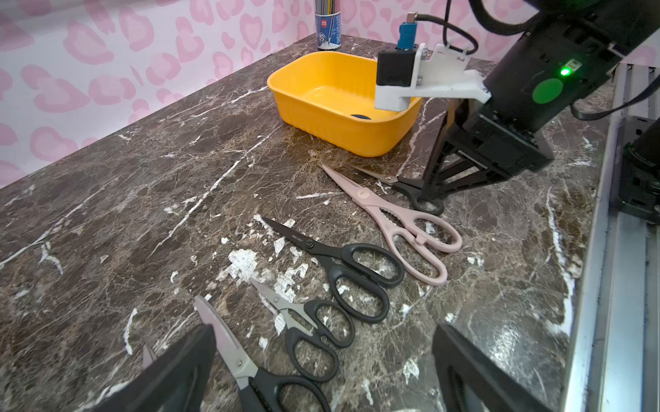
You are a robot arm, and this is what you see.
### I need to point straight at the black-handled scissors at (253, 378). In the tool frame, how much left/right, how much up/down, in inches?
Left: 2.2 inches, down: 4.5 inches.

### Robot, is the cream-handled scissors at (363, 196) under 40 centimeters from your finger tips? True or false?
True.

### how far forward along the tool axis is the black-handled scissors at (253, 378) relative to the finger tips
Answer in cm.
~4.5 centimeters.

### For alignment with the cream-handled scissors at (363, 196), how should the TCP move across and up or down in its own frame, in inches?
Right: 2.0 inches, down: 1.4 inches.

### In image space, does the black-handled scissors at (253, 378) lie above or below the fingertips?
Below.

